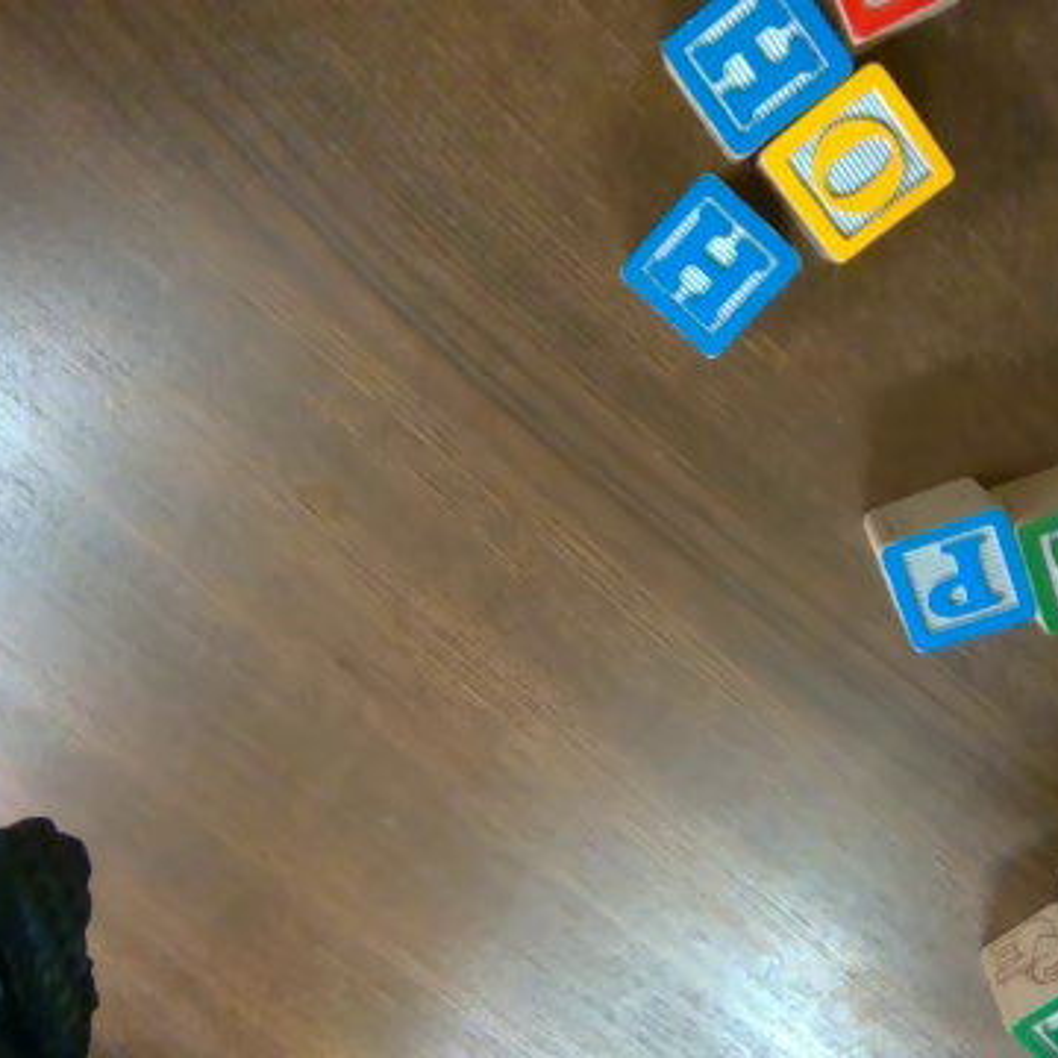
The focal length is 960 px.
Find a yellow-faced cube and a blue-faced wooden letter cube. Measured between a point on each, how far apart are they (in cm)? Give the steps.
Yellow-faced cube: pixel (853, 163), depth ~ 20.5 cm
Blue-faced wooden letter cube: pixel (944, 542), depth ~ 22.4 cm
Offset in the image plane ~ 8.6 cm
Depth offset = 22.4 - 20.5 = 1.9 cm
Total distance = sqrt(offset in the image plane**2 + depth offset**2) = sqrt(8.6**2 + 1.9**2) = 8.8 cm
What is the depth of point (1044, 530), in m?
0.220
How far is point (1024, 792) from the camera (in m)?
0.272
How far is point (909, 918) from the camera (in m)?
0.291
